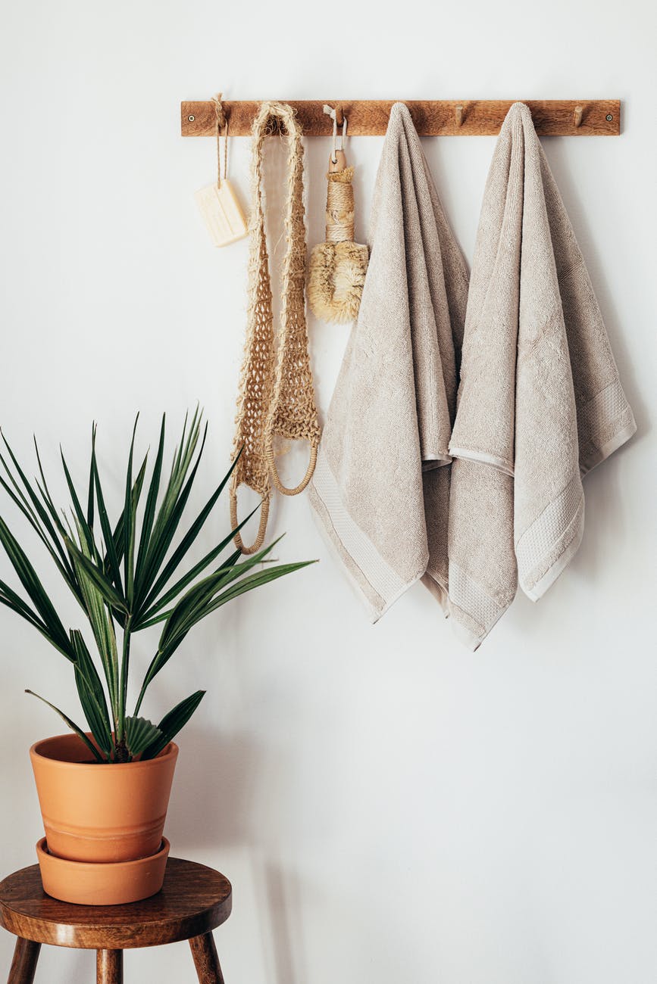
Input: What is the longest measurement of the hanging cord at <219, 138>?
Output: around 13 cm
Input: How long is the terracotta saucer at <101, 878> please?
Output: around 15 cm
Input: the depth at the hanging cord at <219, 138>?
Output: around 192 cm
Input: I'm about to grab the terracotta flower pot at <101, 801>. How wide is it?
Output: around 17 cm
Input: Quick one: depth of the terracotta saucer at <101, 878>?
Output: around 167 cm
Input: Where along the depth axis is the terry cloth towel at <524, 393>, counting from the camera?
Output: around 178 cm
